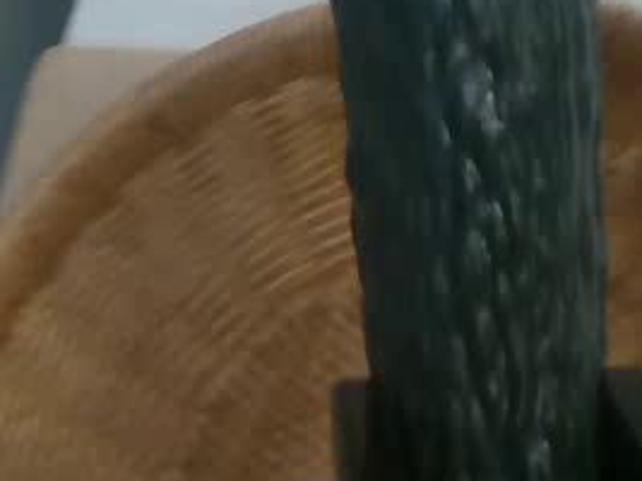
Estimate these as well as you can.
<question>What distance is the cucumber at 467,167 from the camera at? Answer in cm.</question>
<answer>15.2</answer>
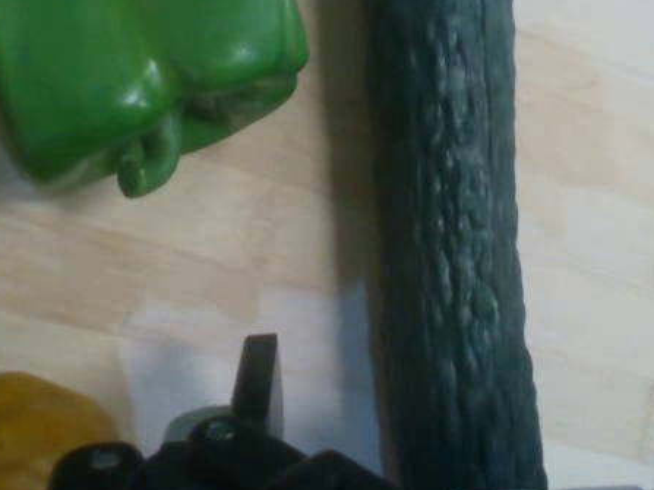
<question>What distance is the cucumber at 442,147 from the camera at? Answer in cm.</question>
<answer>21.4</answer>
